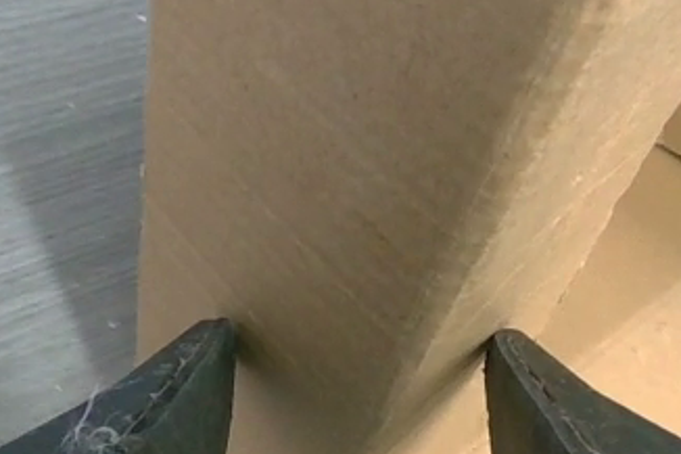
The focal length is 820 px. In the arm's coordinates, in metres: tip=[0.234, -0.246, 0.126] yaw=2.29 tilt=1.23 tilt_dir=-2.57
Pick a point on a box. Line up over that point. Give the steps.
Box: at (500, 59)
Where the gripper would land: (352, 335)
Offset right in the image ≈ -0.016 m (measured parallel to the ground, though from here the point appears right of the landing spot)
Offset up in the image ≈ 0.012 m
Image right, in the arm's axes = (cos(yaw), sin(yaw)) = (cos(2.29), sin(2.29)) = (-0.659, 0.752)
Image up, in the arm's axes = (-sin(yaw), cos(yaw)) = (-0.752, -0.659)
Move = offset right × image right + offset up × image up = -0.016 × (-0.659, 0.752) + 0.012 × (-0.752, -0.659) = (0.002, -0.020) m
New position = tip + move = (0.234, -0.246) + (0.002, -0.020) = (0.236, -0.266) m
Distance to move = √(0.002² + (-0.020)²) = 0.02010 m
Lined up before moving (within 0.02 m)? 0.02010 ≥ 0.02, so no
